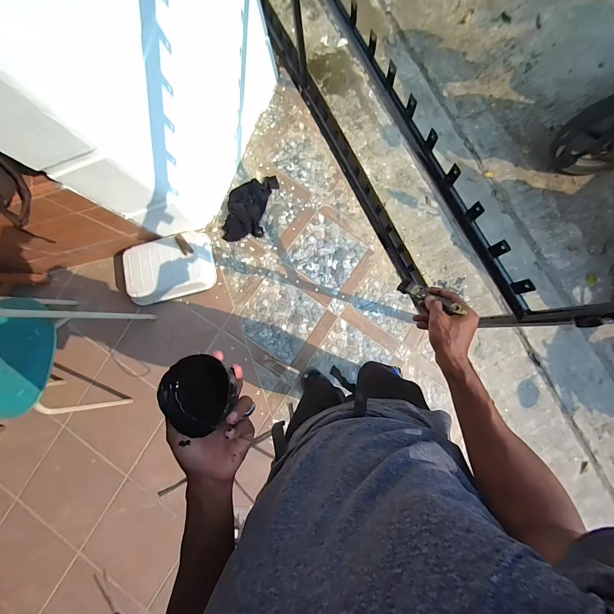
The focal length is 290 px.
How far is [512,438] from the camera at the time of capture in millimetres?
359

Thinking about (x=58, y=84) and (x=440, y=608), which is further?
(x=58, y=84)

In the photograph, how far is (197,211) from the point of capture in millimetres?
1241

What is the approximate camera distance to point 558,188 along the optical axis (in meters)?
1.54

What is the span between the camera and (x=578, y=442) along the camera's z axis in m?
1.31

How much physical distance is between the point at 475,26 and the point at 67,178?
7.113 ft

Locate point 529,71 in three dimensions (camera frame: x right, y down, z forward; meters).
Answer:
(1.223, -1.297, 1.589)

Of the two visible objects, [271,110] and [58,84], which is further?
[271,110]

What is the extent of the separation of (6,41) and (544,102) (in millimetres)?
2215

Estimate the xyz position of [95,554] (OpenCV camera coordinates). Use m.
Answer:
(-0.952, 1.110, 1.298)

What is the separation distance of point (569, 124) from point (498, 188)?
35.5 centimetres

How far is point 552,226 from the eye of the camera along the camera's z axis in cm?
151.0

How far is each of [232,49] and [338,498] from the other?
59.63 inches

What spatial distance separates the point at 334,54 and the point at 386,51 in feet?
0.99

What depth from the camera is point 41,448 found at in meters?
1.37

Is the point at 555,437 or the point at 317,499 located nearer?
the point at 317,499

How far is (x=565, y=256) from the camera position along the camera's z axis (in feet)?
4.81

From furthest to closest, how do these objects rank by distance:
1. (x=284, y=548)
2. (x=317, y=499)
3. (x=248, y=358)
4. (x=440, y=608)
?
(x=248, y=358) > (x=317, y=499) > (x=284, y=548) > (x=440, y=608)

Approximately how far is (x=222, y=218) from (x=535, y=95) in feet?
5.99

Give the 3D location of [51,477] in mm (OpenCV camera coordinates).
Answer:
(-1174, 783, 1326)

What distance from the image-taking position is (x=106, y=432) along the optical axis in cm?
144.7

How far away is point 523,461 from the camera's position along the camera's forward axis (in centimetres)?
34.2

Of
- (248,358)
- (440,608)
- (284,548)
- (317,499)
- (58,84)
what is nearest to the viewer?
(440,608)
